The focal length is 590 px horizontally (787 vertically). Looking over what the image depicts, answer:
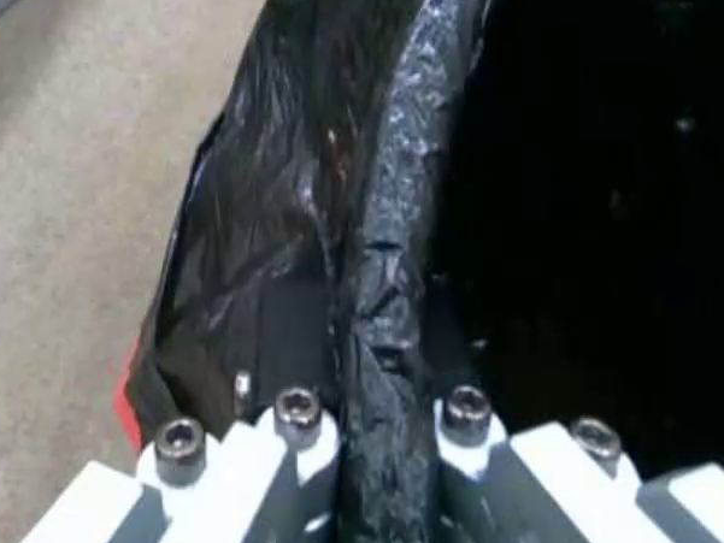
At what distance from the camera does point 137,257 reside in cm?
45.7

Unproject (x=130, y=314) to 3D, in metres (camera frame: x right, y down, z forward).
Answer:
(-0.179, 0.025, 0.437)

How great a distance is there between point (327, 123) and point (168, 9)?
524mm

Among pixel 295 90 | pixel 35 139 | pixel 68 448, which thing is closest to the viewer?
pixel 295 90

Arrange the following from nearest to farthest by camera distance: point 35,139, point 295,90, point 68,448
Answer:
1. point 295,90
2. point 68,448
3. point 35,139

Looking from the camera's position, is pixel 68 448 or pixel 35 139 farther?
pixel 35 139

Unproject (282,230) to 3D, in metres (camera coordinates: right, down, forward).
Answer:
(-0.018, -0.007, 0.128)

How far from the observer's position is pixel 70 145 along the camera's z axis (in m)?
0.49

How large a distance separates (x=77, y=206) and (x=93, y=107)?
86 millimetres

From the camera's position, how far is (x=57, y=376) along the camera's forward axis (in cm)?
40.6

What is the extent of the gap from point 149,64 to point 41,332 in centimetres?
23.0

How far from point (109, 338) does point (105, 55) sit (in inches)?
9.32

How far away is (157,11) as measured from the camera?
57.9 cm

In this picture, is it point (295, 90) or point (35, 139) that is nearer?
point (295, 90)

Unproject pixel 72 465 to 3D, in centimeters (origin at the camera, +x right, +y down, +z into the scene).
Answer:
(-19.9, 10.0, 38.3)

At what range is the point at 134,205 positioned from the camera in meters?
0.48

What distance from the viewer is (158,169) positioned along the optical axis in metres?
0.50

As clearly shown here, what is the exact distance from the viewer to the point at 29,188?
0.47 metres

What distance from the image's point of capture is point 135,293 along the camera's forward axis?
444mm

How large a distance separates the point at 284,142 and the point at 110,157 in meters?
0.41

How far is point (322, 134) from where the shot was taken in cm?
13.0

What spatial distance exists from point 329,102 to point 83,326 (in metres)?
0.36
